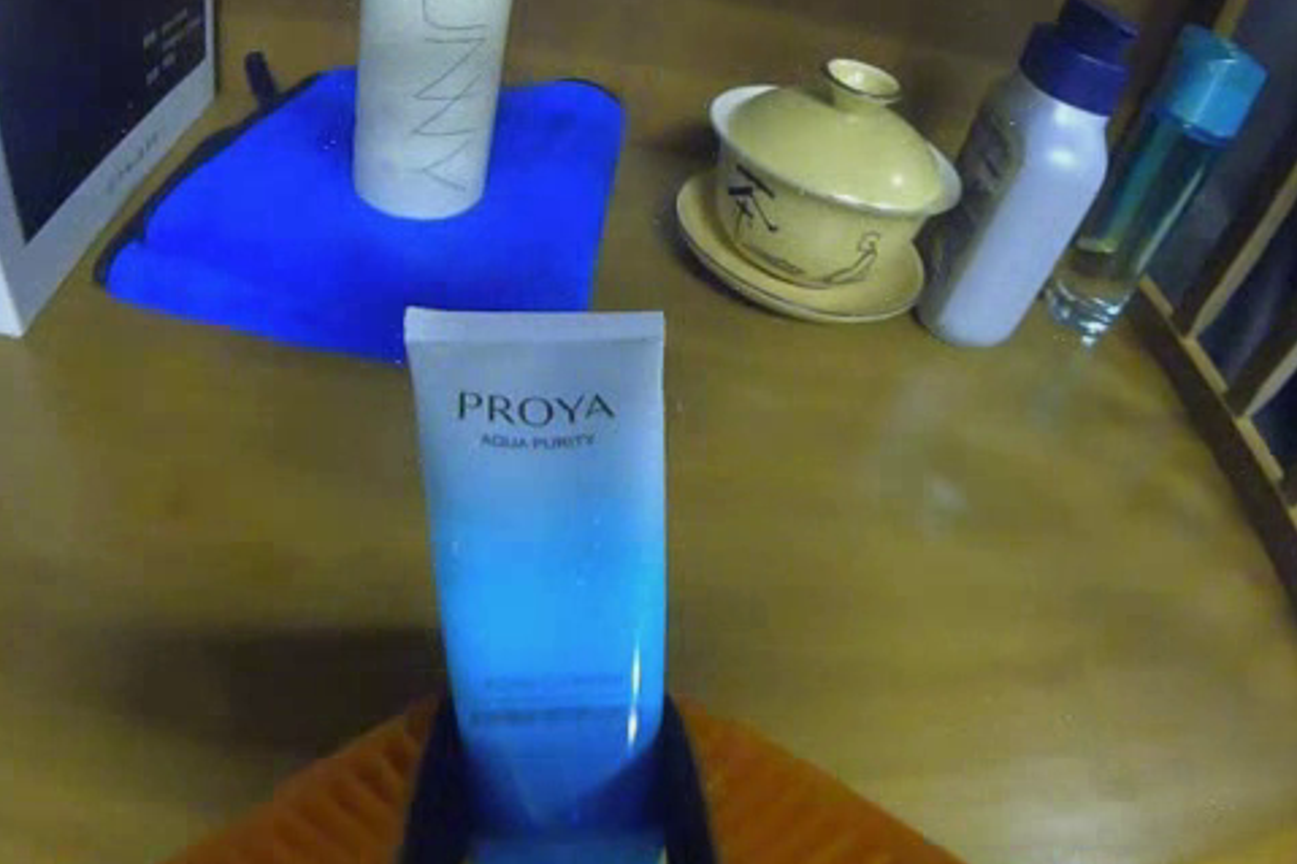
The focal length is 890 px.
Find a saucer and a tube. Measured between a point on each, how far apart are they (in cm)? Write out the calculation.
Saucer: at (875, 299), depth ≈ 27.1 cm
Tube: at (540, 380), depth ≈ 11.0 cm
Difference in the image plane ≈ 10.6 cm
Depth difference = 27.1 - 11.0 = 16.1 cm
Straight-line distance = √(difference in the image plane² + depth difference²) = √(10.6² + 16.1²) = 19.3 cm
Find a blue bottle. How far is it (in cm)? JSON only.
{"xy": [1200, 104], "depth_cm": 23.1}
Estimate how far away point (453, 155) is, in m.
0.254
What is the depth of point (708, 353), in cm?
26.2
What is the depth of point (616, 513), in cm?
11.1
